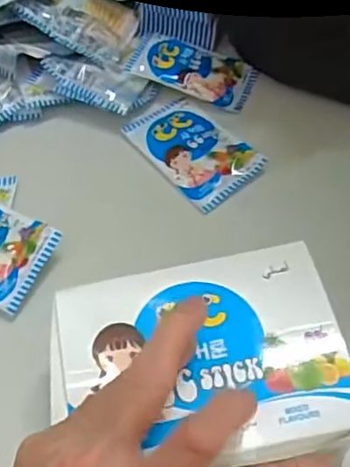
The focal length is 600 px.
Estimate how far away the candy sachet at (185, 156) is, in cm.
46.6
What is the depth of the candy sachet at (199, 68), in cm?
50.2
